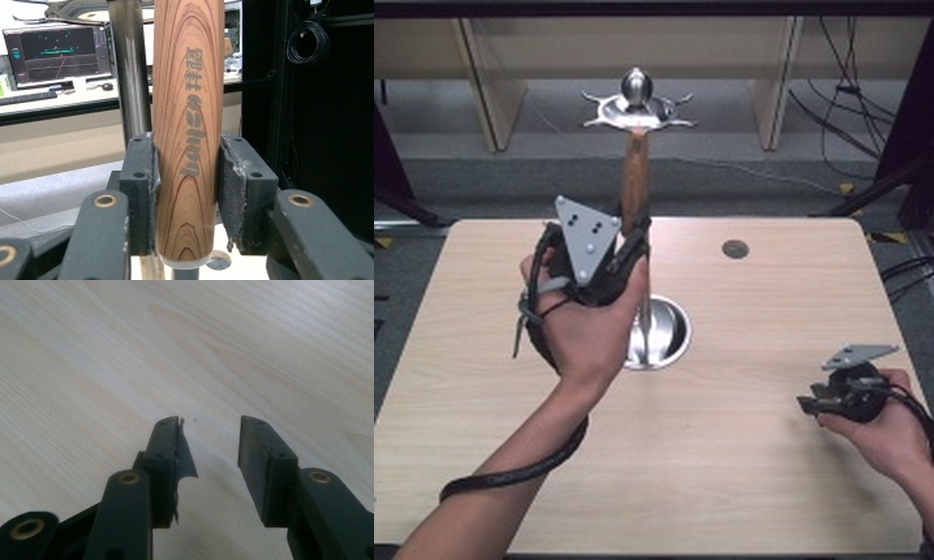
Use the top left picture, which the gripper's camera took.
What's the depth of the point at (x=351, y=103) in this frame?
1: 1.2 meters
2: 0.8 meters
1
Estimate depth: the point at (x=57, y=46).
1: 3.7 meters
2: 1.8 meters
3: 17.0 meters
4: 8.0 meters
2
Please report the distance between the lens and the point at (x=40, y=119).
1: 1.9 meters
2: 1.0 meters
2
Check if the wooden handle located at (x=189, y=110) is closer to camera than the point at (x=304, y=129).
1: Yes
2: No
1
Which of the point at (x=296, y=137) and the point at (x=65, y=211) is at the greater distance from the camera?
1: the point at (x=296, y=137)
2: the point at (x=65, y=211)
2
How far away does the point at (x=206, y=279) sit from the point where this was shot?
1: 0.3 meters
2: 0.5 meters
2
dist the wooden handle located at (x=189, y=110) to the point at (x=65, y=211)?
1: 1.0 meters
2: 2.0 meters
2
